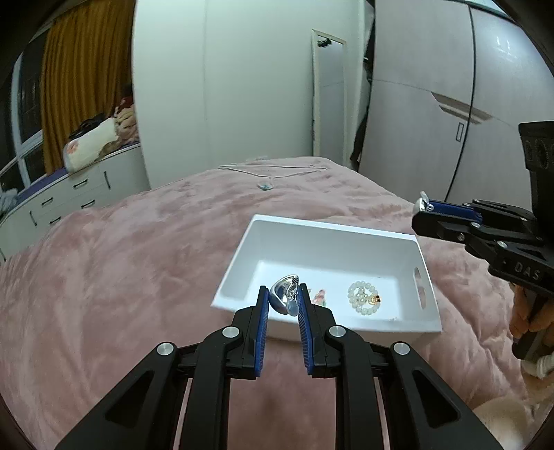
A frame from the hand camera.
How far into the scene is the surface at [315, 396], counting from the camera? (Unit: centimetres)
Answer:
approximately 22.1 cm
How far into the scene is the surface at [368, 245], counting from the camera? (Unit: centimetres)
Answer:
approximately 33.7 cm
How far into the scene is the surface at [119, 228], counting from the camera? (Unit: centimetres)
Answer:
approximately 44.0 cm
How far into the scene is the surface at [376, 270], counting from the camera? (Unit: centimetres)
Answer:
approximately 36.8 cm
